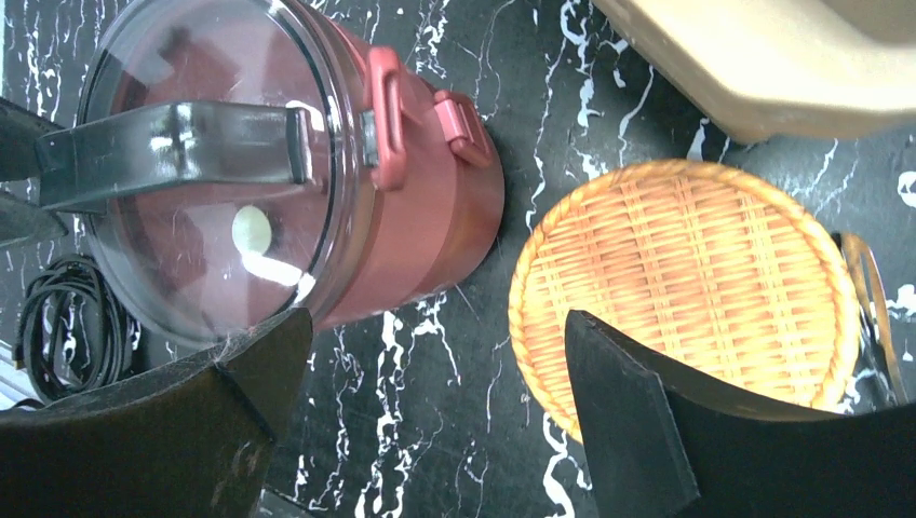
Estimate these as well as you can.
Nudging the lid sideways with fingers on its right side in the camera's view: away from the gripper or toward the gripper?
away from the gripper

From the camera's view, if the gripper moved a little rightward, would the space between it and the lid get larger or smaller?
larger

